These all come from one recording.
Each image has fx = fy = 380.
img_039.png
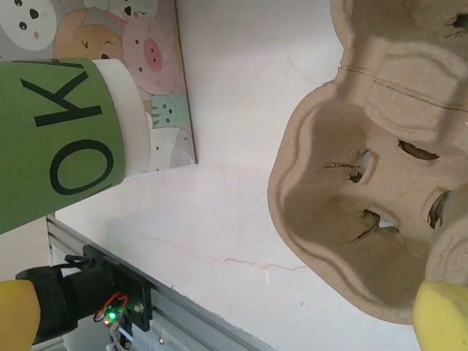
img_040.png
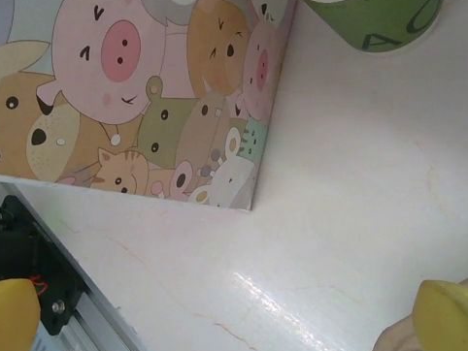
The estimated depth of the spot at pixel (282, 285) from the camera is twenty-eight centimetres.
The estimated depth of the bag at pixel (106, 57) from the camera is sixteen centimetres.
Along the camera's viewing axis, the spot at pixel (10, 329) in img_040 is eight centimetres out.
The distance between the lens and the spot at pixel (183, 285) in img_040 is thirty-two centimetres.
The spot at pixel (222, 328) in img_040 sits thirty centimetres from the camera.
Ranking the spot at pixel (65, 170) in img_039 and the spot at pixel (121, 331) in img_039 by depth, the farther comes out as the spot at pixel (121, 331) in img_039.
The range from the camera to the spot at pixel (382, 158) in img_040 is twenty-five centimetres.
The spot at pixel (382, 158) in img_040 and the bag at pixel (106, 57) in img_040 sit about eighteen centimetres from each other.
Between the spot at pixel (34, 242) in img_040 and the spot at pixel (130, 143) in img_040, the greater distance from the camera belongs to the spot at pixel (34, 242) in img_040.
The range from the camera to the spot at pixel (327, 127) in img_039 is twenty centimetres.
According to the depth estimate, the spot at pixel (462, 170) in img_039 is nineteen centimetres from the camera.
